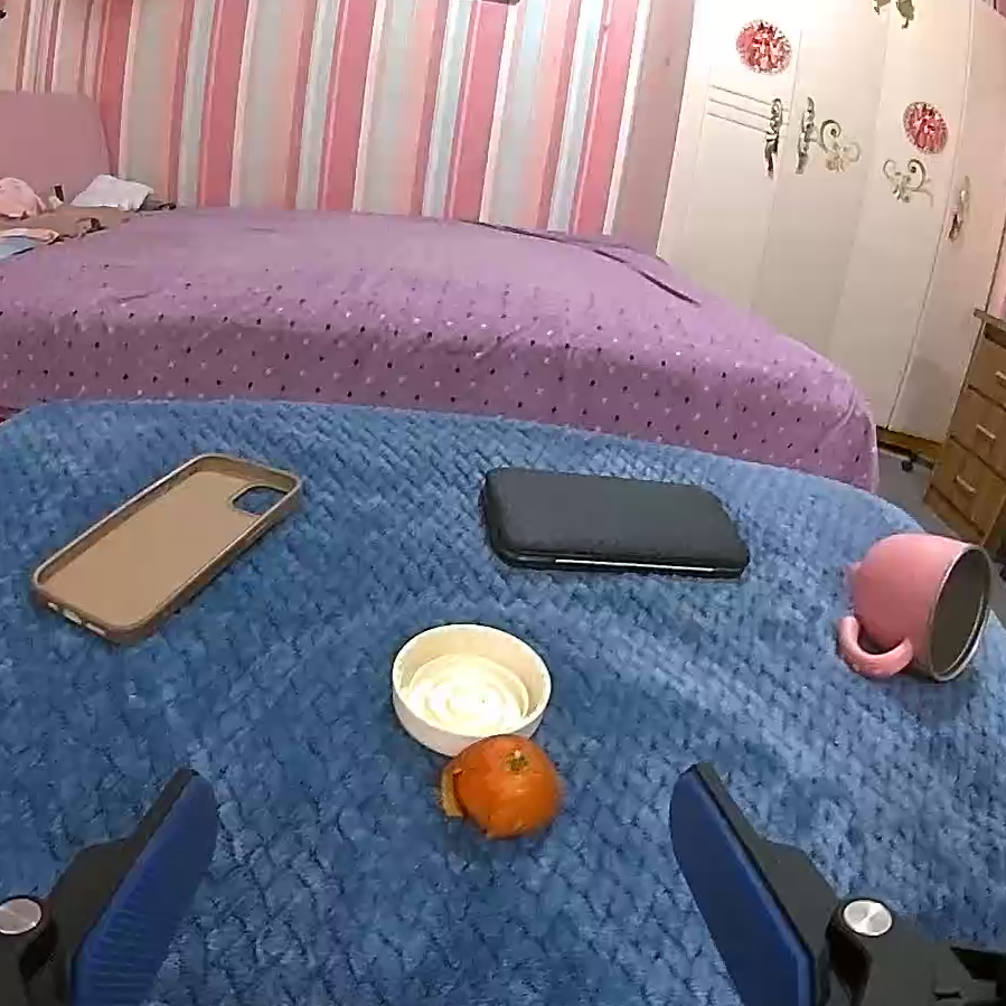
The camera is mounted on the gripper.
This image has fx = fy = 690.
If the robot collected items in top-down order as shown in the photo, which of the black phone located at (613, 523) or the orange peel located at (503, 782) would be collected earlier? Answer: The black phone
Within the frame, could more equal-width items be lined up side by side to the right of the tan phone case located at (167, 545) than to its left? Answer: Yes
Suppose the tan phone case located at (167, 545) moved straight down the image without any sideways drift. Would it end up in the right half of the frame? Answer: No
